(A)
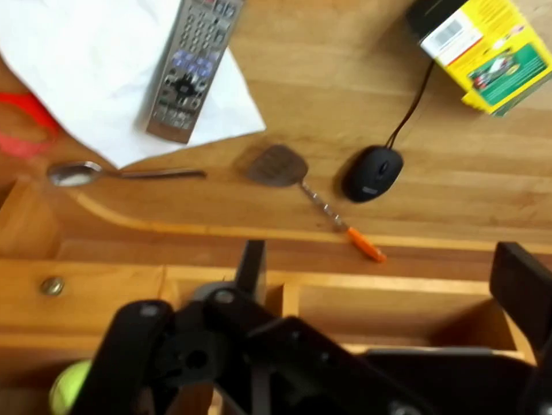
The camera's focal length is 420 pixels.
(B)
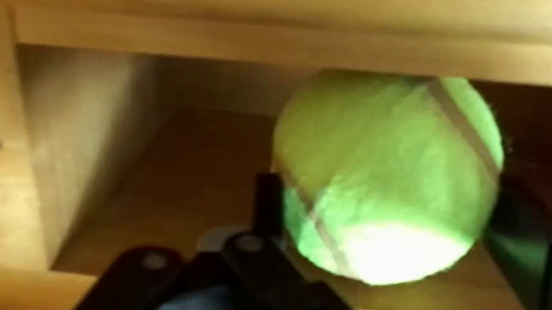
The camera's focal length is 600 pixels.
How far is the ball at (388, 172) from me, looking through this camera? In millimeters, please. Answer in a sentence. From the lens, the ball at (388, 172) is about 148 millimetres away.
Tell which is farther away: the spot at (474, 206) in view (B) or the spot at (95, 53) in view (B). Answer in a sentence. Of the spot at (474, 206) in view (B) and the spot at (95, 53) in view (B), the one farther from the camera is the spot at (95, 53) in view (B).
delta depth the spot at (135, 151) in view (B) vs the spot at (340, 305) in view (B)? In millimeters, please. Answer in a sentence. Relative to the spot at (340, 305) in view (B), the spot at (135, 151) in view (B) is further back by 144 millimetres.
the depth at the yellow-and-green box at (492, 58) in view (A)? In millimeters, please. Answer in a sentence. Seen from the camera, the yellow-and-green box at (492, 58) in view (A) lies at a depth of 383 millimetres.
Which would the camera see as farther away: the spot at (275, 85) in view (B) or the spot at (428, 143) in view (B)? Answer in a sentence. When the spot at (275, 85) in view (B) and the spot at (428, 143) in view (B) are compared by camera distance, the farther is the spot at (275, 85) in view (B).
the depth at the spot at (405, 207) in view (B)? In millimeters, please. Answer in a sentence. From where the picture was taken, the spot at (405, 207) in view (B) is about 149 millimetres away.
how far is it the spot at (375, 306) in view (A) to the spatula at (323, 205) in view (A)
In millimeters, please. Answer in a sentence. The direct distance between the spot at (375, 306) in view (A) and the spatula at (323, 205) in view (A) works out to 161 millimetres.
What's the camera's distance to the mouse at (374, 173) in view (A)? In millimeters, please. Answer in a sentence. The mouse at (374, 173) in view (A) appears at a camera distance of 541 millimetres.
